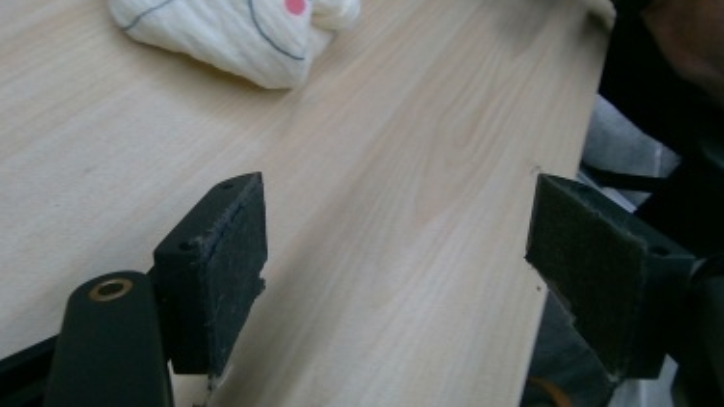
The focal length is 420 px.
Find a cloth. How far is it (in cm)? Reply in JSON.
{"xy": [243, 6], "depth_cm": 14.7}
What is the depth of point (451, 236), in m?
0.184
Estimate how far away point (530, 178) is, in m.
0.227
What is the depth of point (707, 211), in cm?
35.4
